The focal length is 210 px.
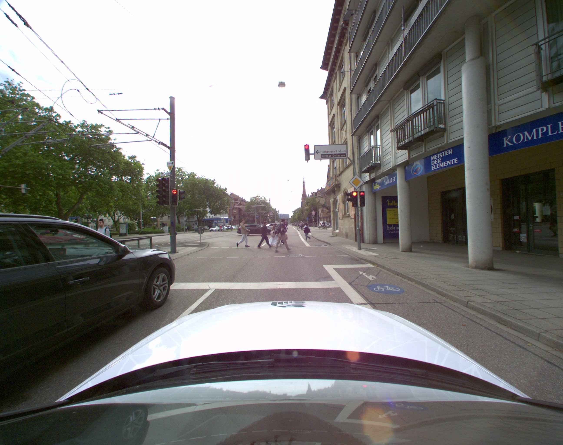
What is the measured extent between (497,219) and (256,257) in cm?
1045

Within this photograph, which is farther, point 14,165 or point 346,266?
point 14,165

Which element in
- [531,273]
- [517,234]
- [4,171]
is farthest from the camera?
[4,171]

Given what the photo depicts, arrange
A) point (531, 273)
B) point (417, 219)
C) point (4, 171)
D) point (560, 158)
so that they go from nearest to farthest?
point (531, 273), point (560, 158), point (417, 219), point (4, 171)

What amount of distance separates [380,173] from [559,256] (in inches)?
281

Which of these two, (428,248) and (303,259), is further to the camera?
(428,248)

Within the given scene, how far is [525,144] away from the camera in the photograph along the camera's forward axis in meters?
5.44

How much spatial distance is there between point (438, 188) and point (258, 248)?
1118cm

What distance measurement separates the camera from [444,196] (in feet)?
40.3

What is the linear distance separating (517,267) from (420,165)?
4403 mm

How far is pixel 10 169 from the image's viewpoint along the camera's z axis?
75.1 feet

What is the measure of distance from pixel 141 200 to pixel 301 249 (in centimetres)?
4082

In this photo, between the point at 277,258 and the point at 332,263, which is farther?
the point at 277,258

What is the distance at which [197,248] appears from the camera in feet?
41.5

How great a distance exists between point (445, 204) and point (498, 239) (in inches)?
147

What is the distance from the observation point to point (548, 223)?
7.53 m

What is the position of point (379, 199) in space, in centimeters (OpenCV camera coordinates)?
(598, -136, 1338)

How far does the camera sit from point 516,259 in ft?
22.2

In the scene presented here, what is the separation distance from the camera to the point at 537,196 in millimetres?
7843

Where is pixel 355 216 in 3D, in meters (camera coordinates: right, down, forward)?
(4.87, -0.36, 14.58)

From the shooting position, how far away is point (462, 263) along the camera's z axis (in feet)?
21.0

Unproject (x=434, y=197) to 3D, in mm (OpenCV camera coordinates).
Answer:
(9044, -1444, 12795)

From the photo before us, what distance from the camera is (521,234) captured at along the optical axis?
27.7 feet
